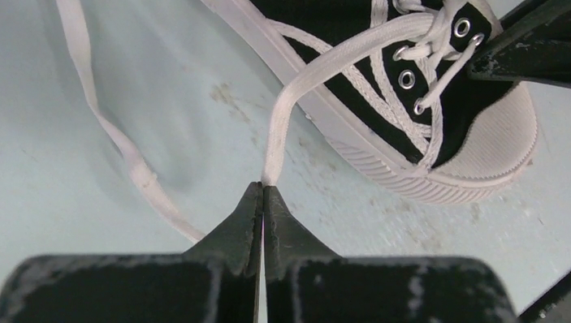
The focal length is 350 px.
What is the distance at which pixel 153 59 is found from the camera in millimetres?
171

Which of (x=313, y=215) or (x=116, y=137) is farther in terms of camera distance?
(x=313, y=215)

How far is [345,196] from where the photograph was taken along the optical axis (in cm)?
21.9

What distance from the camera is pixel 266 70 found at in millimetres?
189

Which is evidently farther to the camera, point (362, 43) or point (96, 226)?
point (96, 226)

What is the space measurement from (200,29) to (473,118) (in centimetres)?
14.7

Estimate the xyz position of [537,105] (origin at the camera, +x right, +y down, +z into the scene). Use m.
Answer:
(0.175, -0.040, 0.249)

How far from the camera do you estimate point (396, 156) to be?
173 millimetres

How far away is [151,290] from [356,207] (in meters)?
0.199

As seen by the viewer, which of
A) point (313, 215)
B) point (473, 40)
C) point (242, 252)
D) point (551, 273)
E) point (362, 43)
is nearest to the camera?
point (242, 252)

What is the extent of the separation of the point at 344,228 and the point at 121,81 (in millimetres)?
154

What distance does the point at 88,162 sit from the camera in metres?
0.172

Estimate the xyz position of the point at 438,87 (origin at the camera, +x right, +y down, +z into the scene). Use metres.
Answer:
(0.072, -0.035, 0.166)

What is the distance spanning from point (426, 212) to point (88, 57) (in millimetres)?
221

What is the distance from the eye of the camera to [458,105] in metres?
0.178

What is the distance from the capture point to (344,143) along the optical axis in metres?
0.173

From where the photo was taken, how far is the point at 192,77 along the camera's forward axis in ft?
0.586
